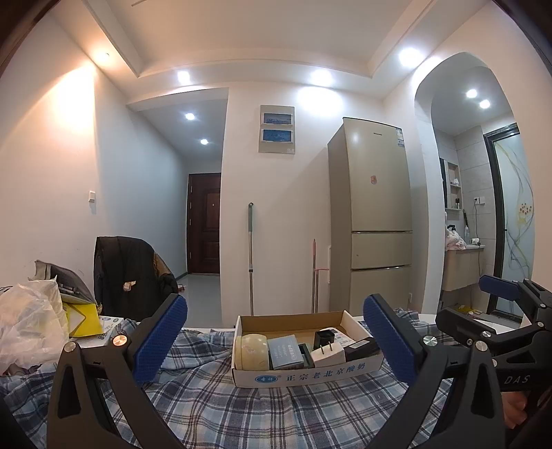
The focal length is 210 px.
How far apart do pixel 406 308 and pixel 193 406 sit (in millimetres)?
1670

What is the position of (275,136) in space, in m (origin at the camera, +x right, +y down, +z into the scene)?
(-0.004, -0.878, 1.784)

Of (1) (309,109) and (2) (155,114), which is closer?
(1) (309,109)

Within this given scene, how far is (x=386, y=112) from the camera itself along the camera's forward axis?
1.871 meters

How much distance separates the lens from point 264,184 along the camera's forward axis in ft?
5.853

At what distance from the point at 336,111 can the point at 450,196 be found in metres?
1.725

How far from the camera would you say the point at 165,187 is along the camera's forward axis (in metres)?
3.217

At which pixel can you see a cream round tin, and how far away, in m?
(254,352), 0.260 m

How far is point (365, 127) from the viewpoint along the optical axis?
1320mm

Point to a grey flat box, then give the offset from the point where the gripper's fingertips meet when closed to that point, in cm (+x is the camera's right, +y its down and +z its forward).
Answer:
[285,352], offset (1.5, 15.2, 16.4)

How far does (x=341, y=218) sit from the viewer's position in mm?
1539

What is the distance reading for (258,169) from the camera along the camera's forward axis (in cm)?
178.2

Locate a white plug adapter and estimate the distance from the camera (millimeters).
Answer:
(327, 351), 262 millimeters

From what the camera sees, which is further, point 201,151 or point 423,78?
point 201,151

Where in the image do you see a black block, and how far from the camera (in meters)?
[362,345], 0.284 meters

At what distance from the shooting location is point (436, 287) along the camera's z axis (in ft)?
4.772

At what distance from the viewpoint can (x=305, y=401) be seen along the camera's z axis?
0.220 metres

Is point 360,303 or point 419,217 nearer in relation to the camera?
point 360,303

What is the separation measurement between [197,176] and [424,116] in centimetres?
428.6

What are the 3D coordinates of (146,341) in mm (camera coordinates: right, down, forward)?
(-55, 45, 69)

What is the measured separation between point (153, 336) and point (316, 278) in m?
1.551

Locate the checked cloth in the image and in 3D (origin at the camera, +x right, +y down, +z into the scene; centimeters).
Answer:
(242, 411), at (-4.4, 23.0, 20.0)

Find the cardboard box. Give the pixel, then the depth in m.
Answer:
[307,375], 0.255 m
